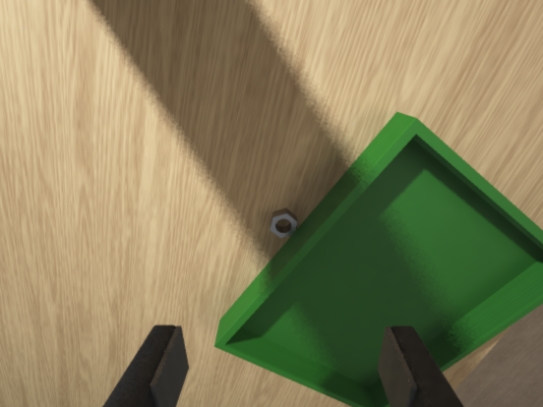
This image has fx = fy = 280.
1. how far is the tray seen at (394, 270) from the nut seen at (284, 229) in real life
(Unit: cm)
10.7 cm
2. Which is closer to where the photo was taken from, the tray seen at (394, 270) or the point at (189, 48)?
the point at (189, 48)
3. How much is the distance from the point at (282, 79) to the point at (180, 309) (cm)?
22.0 cm
